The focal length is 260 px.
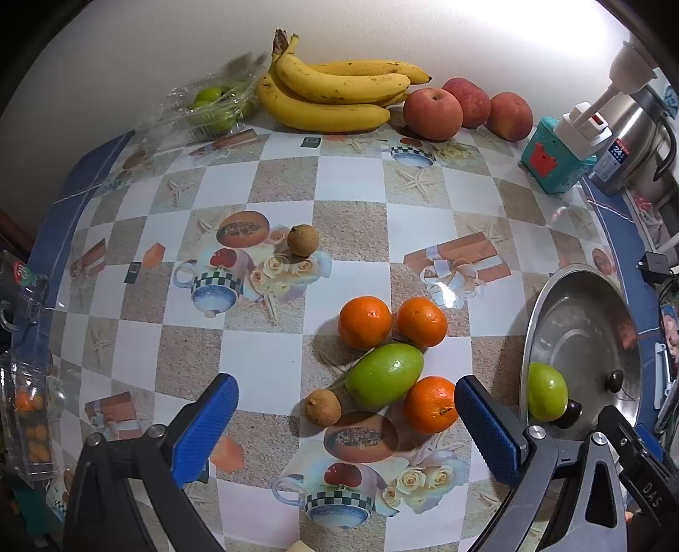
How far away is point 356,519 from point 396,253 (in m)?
0.219

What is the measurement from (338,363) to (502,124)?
38.6 centimetres

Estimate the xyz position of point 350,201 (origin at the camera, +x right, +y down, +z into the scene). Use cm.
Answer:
(0.6, -9.0, 22.9)

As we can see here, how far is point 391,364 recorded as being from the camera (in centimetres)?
15.5

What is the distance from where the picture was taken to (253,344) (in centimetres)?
19.0

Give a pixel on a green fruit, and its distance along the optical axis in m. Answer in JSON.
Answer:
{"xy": [384, 374], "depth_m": 0.153}

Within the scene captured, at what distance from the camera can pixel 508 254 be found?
21.5 cm

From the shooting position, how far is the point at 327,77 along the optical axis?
0.214 metres

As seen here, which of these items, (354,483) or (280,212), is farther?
(280,212)

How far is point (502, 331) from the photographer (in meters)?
0.194

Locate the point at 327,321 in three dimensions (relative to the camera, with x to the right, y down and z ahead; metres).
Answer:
(-0.012, 0.017, 0.197)

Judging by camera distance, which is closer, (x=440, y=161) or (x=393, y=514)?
(x=393, y=514)

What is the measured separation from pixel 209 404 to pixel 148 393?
162mm

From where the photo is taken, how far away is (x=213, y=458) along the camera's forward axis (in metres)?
0.159

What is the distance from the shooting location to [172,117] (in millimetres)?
224

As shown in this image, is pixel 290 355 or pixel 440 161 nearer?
pixel 290 355

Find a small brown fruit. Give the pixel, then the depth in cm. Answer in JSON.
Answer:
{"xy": [322, 407], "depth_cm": 15.5}

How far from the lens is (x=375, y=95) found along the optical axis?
0.227m

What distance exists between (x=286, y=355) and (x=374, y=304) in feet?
0.249
